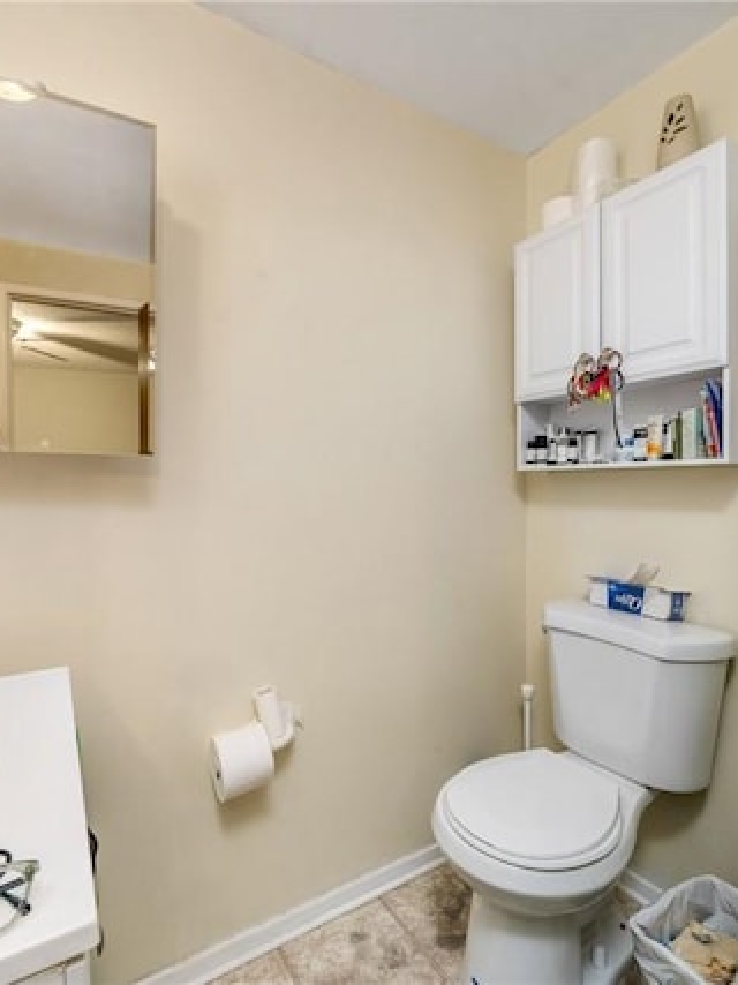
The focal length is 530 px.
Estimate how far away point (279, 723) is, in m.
1.32
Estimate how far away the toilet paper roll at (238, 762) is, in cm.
124.6
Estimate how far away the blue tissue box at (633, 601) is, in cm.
141.5
